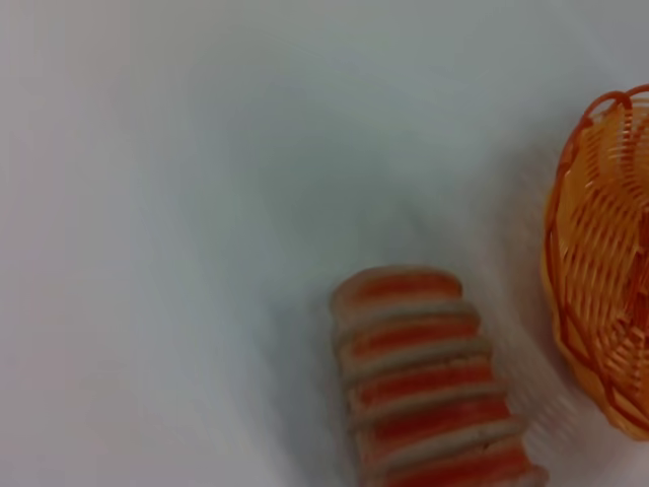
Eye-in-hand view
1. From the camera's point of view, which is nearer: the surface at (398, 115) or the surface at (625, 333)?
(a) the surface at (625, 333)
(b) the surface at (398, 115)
(a)
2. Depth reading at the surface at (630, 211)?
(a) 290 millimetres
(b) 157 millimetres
(a)
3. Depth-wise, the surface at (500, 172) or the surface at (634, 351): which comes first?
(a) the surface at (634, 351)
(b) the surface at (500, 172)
(a)
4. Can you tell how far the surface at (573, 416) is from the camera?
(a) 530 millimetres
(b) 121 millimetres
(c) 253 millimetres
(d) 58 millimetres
(c)
